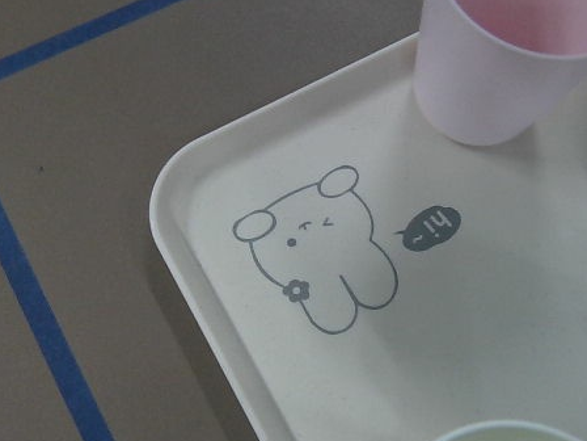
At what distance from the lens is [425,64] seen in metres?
0.244

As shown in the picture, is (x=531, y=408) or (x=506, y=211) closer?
(x=531, y=408)

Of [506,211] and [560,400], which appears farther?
[506,211]

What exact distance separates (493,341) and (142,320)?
14.2cm

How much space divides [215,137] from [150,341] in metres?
0.088

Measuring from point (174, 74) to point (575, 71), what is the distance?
17.2 centimetres

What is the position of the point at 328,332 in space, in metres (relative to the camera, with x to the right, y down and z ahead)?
(0.014, 0.045, 0.243)

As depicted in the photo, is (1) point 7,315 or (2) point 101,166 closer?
(1) point 7,315

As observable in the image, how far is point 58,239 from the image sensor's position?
0.845ft

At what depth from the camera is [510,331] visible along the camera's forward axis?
0.243m

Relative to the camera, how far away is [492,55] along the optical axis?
0.196 m

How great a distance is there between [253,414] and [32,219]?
0.407ft

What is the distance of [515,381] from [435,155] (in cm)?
10.2

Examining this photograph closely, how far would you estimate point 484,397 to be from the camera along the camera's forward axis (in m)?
0.235

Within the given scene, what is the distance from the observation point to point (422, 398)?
9.22 inches

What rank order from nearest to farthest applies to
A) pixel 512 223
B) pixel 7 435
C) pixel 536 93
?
pixel 536 93 → pixel 7 435 → pixel 512 223

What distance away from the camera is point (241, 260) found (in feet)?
0.830

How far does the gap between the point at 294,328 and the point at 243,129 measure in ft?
0.289

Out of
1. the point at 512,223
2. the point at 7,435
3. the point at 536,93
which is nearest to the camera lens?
the point at 536,93

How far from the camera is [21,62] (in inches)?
11.29

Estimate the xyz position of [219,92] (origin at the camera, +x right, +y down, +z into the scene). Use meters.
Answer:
(-0.033, -0.058, 0.282)

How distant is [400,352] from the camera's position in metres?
0.240

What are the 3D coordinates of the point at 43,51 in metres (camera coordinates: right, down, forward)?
(-0.114, -0.077, 0.289)
